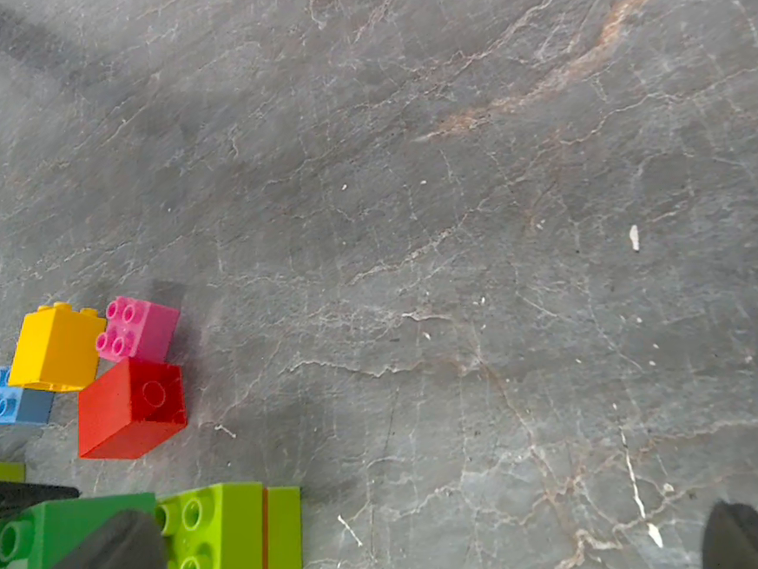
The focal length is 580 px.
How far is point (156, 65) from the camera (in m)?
0.426
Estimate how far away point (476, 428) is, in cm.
21.9
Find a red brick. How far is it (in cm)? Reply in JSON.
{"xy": [128, 420], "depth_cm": 27.0}
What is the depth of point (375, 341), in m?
0.254
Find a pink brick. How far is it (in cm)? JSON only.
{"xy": [140, 328], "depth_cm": 30.8}
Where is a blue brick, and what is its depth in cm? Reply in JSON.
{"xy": [5, 400], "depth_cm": 34.3}
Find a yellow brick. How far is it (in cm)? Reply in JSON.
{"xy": [56, 348], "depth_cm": 32.9}
